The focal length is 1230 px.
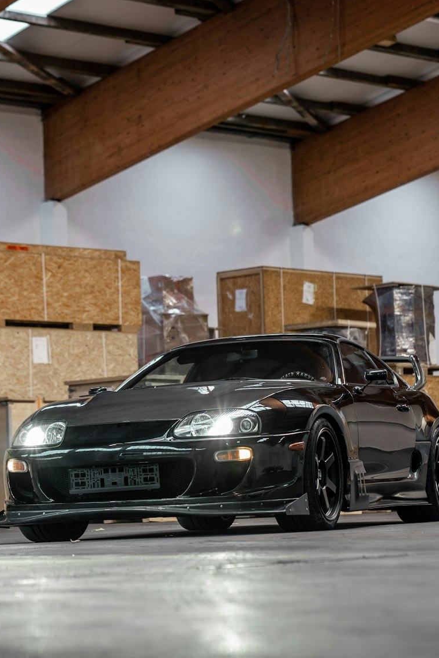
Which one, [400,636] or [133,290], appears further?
[133,290]

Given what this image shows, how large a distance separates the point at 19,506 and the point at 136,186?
16.1m

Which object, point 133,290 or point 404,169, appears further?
point 404,169

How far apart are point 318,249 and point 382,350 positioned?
20.6ft

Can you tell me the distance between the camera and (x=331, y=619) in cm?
281

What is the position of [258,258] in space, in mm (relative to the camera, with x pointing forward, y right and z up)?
(24683, 776, 1418)

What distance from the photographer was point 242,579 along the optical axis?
153 inches

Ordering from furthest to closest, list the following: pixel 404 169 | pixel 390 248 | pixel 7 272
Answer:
pixel 390 248 → pixel 404 169 → pixel 7 272

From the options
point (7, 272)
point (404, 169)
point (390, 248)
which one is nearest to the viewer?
point (7, 272)

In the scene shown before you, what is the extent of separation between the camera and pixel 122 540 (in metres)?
7.43

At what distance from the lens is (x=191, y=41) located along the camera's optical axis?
19069 mm

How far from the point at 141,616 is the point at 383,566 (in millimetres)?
1431

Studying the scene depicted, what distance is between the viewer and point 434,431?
9237mm

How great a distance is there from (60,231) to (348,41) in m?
6.92

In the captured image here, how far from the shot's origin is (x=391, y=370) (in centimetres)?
886

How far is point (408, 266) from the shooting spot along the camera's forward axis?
1078 inches

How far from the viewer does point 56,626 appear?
9.51 feet

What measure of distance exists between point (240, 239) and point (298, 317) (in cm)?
544

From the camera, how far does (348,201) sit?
23.8 m

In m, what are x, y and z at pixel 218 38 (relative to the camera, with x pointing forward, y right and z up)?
(18.69, -0.01, 4.42)

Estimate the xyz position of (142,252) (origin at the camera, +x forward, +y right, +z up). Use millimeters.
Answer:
(22873, -1425, 1420)

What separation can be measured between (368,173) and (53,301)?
942 centimetres
